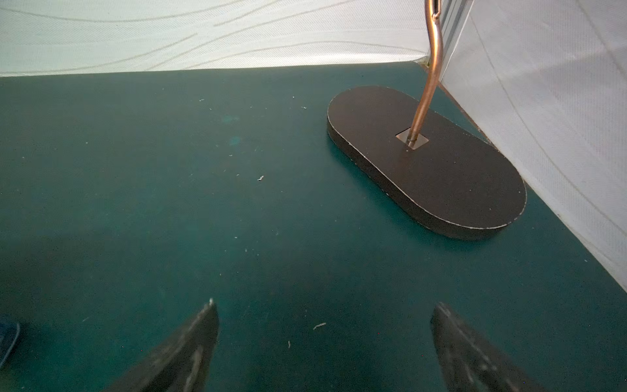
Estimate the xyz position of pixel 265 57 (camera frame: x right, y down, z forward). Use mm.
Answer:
(-86, -218, 378)

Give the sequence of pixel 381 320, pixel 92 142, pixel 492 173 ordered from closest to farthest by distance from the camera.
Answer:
pixel 381 320, pixel 492 173, pixel 92 142

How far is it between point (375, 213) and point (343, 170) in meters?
0.058

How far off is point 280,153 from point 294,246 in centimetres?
11.1

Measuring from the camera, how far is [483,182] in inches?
8.52

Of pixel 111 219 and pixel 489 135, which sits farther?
pixel 489 135

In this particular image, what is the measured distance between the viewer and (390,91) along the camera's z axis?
31.9cm

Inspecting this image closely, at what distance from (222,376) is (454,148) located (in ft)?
0.930

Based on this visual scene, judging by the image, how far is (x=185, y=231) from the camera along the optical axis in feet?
0.618

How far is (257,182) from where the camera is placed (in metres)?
0.225

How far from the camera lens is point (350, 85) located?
35.7 cm

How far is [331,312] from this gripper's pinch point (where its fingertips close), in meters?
0.068

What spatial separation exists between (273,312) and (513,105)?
1.223ft

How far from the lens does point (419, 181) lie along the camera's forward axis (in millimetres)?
213

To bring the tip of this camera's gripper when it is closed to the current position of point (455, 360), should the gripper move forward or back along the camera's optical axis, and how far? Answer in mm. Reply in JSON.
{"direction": "back", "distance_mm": 21}

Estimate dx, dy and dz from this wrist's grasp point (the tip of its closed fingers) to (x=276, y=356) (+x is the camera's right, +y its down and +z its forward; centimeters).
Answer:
(-2.5, 4.5, 4.4)

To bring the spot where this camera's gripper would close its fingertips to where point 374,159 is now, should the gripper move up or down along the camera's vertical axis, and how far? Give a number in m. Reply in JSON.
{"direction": "up", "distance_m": 0.084}

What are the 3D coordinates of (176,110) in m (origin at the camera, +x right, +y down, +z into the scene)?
(-0.187, -0.104, 0.295)

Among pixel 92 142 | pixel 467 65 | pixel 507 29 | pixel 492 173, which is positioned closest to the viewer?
pixel 492 173

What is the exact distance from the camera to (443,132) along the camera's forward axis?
0.265 m

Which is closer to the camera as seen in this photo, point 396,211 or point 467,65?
point 396,211

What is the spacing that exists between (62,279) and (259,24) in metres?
0.372

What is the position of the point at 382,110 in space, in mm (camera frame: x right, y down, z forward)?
(87, -100, 284)

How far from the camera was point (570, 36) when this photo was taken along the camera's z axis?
23.0cm

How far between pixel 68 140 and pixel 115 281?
0.199 meters

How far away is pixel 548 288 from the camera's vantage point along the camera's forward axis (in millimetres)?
173
